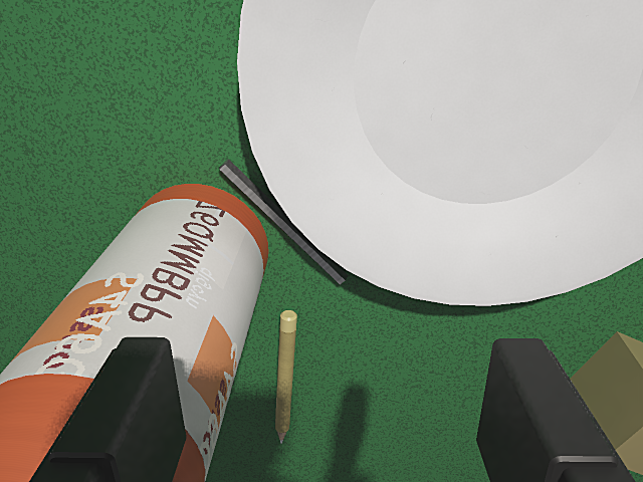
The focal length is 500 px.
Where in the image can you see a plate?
(452, 139)

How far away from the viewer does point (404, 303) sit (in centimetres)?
23.2

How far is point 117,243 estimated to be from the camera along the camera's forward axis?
0.564 ft

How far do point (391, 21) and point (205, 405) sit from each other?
135mm

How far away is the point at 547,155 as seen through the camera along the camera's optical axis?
18.8cm

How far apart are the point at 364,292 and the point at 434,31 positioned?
11.5 cm

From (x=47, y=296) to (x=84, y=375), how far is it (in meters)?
0.152

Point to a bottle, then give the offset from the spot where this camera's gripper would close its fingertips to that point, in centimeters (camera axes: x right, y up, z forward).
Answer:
[145, 290], offset (-5.3, 1.6, 4.4)

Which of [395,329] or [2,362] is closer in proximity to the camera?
[395,329]

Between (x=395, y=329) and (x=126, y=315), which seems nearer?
(x=126, y=315)

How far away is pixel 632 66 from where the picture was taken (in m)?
0.171

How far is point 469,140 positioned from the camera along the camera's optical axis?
187 millimetres

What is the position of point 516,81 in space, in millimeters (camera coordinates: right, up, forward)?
(69, 56, 176)

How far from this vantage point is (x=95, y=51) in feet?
0.600

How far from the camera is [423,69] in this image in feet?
0.576

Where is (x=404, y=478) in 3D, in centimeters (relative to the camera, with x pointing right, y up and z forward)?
(5.0, -14.3, 29.7)

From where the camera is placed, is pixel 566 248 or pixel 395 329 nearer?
pixel 566 248

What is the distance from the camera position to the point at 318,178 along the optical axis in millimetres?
187

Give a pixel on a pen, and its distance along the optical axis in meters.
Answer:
(285, 372), 0.248 meters

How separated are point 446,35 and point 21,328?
244 mm
